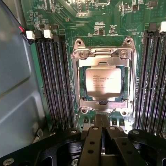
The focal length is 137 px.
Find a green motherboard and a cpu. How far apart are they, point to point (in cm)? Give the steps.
Green motherboard: pixel (93, 20), depth: about 14.6 cm
Cpu: pixel (102, 82), depth: about 16.4 cm
Difference in the image plane: about 6.7 cm
Depth difference = 16.4 - 14.6 = 1.8 cm
Total distance = sqrt(difference in the image plane^2 + depth difference^2) = sqrt(6.7^2 + 1.8^2) = 6.9 cm
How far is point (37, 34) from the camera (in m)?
0.14
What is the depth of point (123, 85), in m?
0.17
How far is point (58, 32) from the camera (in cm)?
15.7
